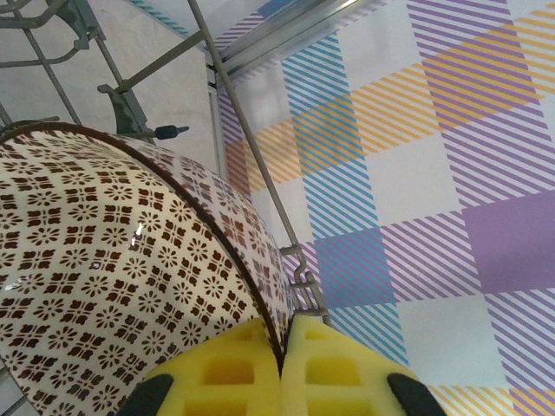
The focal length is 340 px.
In this picture, how far from the camera is the point at (207, 156) in centimeters? Number only. -> 42.5
How far back from the lens is the point at (310, 364) in centimeters? Number only. -> 6.9
How far back from the lens is the point at (124, 48) in centimeters? Number only. -> 35.2
Order the point at (134, 261) and the point at (31, 40) by distance to the camera: which is closest? -> point at (134, 261)
